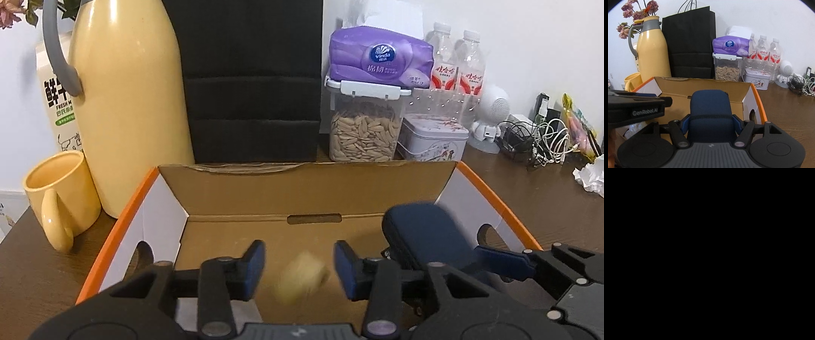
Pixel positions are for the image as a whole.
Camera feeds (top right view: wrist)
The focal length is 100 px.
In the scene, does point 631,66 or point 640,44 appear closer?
point 640,44

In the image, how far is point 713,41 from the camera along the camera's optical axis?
1.047 ft

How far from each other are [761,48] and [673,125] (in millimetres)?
442

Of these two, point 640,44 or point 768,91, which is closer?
point 640,44

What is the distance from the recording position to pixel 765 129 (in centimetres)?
7.1

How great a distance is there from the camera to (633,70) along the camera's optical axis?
0.66 m

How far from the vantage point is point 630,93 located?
0.13m

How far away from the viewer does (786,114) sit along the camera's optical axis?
0.23 metres

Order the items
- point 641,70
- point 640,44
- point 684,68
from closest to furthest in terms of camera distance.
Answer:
point 640,44
point 641,70
point 684,68

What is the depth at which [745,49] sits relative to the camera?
282mm

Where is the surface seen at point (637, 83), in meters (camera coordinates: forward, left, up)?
(0.316, 0.317, 0.040)

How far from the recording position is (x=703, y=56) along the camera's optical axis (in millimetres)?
365

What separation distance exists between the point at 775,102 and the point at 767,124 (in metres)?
0.26

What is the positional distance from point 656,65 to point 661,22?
216mm

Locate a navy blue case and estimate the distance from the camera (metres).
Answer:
(710,110), 0.118 metres

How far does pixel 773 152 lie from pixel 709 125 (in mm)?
75

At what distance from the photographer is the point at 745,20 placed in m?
0.33

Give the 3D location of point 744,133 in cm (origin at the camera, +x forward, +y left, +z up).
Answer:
(7.0, -2.6, -3.3)
